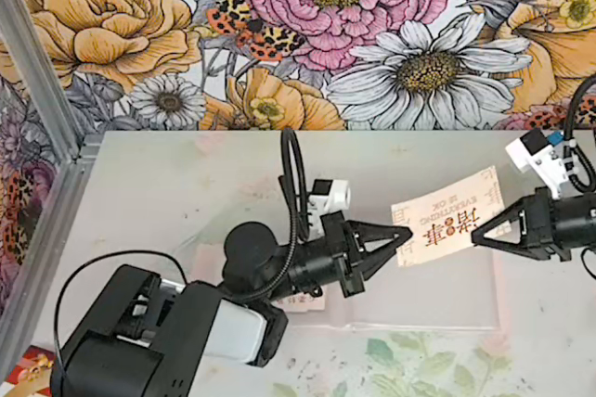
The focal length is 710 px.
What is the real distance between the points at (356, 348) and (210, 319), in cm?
41.6
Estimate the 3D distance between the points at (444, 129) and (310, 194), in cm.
45.1
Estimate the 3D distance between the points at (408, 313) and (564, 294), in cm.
23.2
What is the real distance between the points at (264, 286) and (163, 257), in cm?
19.6
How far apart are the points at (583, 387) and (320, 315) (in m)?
0.371
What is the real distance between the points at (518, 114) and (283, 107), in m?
0.416
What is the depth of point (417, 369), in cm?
96.5
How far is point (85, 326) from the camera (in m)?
0.567
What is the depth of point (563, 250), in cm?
77.2
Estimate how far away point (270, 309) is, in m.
0.810
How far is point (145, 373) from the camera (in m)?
0.542
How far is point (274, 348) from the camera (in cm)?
81.1
